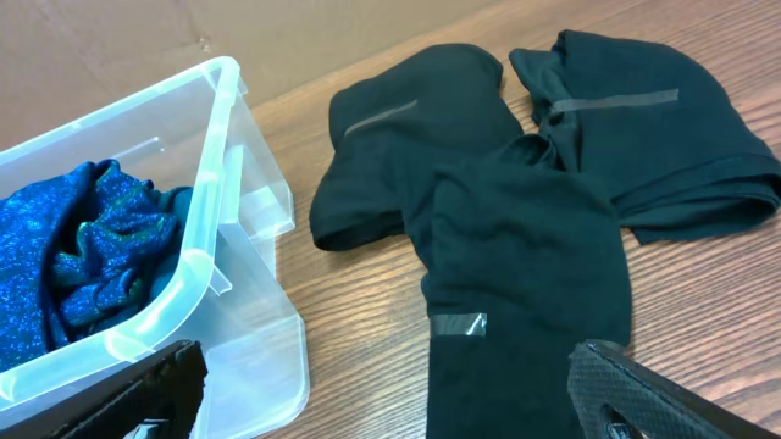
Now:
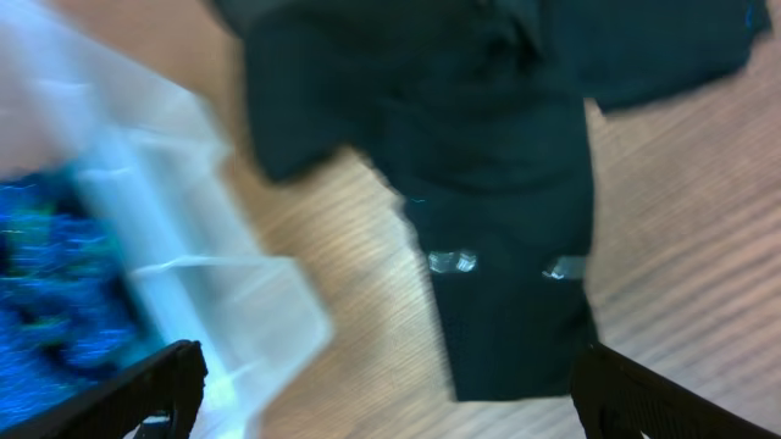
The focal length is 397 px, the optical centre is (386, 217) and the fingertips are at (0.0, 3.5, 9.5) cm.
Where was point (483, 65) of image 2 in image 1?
[530, 159]
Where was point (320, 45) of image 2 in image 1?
[396, 143]
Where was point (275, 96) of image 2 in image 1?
[349, 172]
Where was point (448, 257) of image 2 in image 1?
[456, 321]
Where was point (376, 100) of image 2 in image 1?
[427, 178]
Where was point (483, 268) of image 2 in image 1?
[491, 335]
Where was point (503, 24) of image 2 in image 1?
[545, 140]
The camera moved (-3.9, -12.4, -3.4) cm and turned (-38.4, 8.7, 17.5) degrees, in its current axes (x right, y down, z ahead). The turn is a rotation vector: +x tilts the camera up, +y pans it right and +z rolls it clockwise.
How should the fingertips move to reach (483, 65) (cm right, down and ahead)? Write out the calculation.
In image 1: (530, 159)
Lens distortion: small
With the camera's turn undone = (530, 159) rotated by (38.4, -8.7, -17.5) degrees = (428, -246)
Shift in y = -246 - 65 = -311 px
Pixels from centre = -246 - 217 = -463 px
Depth = (focal length × move down - pixels from centre × move ahead) / shift = (397 × (-12.4) - (-463) × (-3.4)) / (-311) = (-4922.8 - 1574.2) / (-311) = -6497 / (-311) = 20.9 cm
Right of the camera = (x - centre x) × depth / focal length = (483 - 386) × 20.9 / 397 = 5.1 cm
Down from the camera = (y - centre y) × depth / focal length = (65 - 217) × 20.9 / 397 = -8.0 cm
From the fingertips = (right, down, depth) - fingertips = (5.1, -8.0, 20.9) - (0.0, 3.5, 9.5) = (5.1, -11.5, 11.4) cm
Between the fingers? no
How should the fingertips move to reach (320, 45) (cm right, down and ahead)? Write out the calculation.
In image 1: (396, 143)
Lens distortion: small
With the camera's turn undone = (396, 143) rotated by (38.4, -8.7, -17.5) degrees = (233, -225)
Shift in y = -225 - 45 = -270 px
Pixels from centre = -225 - 217 = -442 px
Depth = (focal length × move down - pixels from centre × move ahead) / shift = (397 × (-12.4) - (-442) × (-3.4)) / (-270) = (-4922.8 - 1502.8) / (-270) = -6425.6 / (-270) = 23.8 cm
Right of the camera = (x - centre x) × depth / focal length = (320 - 386) × 23.8 / 397 = -4.0 cm
Down from the camera = (y - centre y) × depth / focal length = (45 - 217) × 23.8 / 397 = -10.3 cm
From the fingertips = (right, down, depth) - fingertips = (-4.0, -10.3, 23.8) - (0.0, 3.5, 9.5) = (-4.0, -13.8, 14.3) cm
Between the fingers? no
